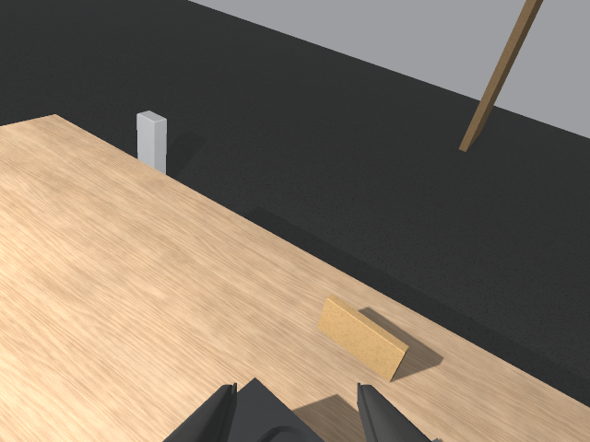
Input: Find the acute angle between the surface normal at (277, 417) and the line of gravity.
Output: 0°
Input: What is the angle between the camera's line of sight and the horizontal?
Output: 34°
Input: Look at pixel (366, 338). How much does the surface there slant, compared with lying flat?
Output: 90°
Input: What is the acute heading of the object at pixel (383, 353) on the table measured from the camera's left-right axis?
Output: 39°
